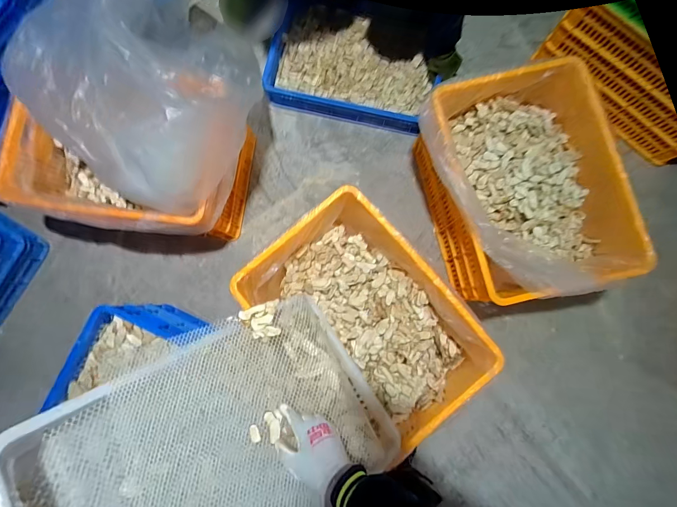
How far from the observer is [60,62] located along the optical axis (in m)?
0.710

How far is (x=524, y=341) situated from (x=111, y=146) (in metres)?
1.206

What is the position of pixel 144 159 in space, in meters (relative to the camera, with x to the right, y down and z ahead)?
(-0.427, -0.206, 0.734)

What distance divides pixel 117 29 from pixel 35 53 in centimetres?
18.0

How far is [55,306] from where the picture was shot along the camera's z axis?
3.903ft

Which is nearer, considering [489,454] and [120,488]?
[120,488]

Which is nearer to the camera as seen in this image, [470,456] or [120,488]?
[120,488]

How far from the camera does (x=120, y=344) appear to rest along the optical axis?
90.1 centimetres

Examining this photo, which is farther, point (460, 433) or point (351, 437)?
point (460, 433)

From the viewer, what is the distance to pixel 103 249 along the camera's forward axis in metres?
1.201

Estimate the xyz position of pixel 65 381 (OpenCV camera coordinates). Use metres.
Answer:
(-0.698, 0.328, 0.853)

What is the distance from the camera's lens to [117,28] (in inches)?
27.49

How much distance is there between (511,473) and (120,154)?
4.493 feet

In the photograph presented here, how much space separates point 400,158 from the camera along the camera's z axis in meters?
1.177

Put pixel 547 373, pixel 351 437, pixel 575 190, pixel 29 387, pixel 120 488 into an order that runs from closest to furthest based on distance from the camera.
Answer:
pixel 120 488 → pixel 351 437 → pixel 575 190 → pixel 547 373 → pixel 29 387

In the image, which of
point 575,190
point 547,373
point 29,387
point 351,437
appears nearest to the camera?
point 351,437

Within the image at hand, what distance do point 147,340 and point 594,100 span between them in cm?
130.8

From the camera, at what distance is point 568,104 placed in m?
0.908

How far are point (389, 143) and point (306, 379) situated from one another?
862 mm

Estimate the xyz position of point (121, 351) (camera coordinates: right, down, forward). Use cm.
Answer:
(-58.4, 26.4, 89.7)

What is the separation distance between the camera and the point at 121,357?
89.5cm

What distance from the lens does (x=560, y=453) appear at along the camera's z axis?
1.048 meters

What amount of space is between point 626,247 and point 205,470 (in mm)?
982
